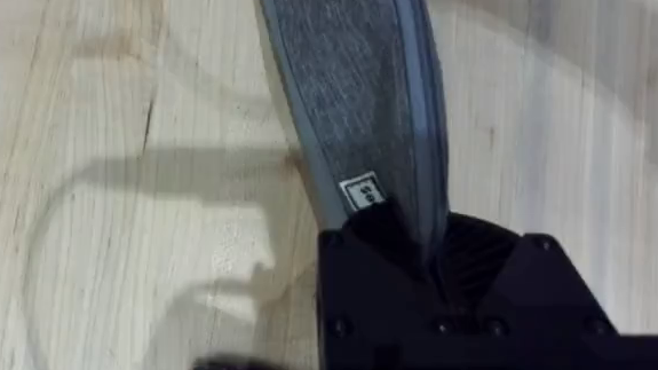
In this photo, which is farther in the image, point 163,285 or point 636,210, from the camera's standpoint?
point 636,210

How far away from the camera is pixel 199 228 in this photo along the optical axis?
23.8 centimetres

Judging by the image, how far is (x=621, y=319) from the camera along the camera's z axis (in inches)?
11.11

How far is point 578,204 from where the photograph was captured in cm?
28.5

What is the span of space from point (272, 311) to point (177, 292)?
2.17 inches

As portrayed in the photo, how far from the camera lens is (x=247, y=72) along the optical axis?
0.252m

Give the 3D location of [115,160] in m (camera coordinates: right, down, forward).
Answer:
(-0.122, -0.014, 0.234)

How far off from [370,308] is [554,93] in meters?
0.238

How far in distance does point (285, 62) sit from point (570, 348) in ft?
0.589

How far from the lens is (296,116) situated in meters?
0.221

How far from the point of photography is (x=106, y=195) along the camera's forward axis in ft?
0.757

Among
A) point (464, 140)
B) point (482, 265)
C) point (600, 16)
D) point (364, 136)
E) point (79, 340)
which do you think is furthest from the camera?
point (600, 16)

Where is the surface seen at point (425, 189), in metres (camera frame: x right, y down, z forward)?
(0.039, 0.002, 0.171)

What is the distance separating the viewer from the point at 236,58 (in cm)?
25.2

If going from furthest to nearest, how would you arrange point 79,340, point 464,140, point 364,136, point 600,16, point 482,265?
point 600,16, point 464,140, point 79,340, point 364,136, point 482,265

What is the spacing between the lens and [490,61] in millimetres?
284

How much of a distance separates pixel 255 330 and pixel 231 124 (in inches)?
4.79

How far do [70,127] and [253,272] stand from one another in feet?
0.435

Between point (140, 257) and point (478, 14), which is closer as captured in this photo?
point (140, 257)

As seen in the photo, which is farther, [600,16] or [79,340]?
[600,16]

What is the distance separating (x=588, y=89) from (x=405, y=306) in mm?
250

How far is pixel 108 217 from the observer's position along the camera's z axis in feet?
0.754

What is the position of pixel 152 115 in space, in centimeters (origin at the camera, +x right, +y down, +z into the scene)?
(-10.3, -4.1, 24.0)
